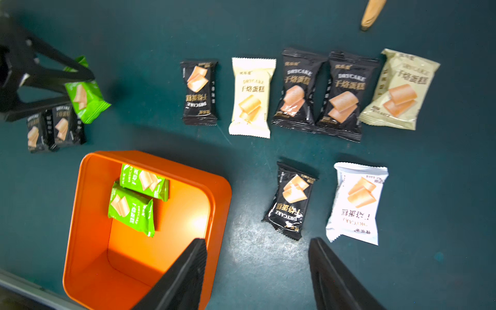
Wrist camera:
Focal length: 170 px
remaining stroke from the jaw tips to the white packet seen at (356, 202): 93 millimeters
the white packet seen at (356, 202) left-right offset from the gripper axis: 122 millimeters to the right
sideways alignment to the black packet seen at (292, 200): 52 millimeters to the right
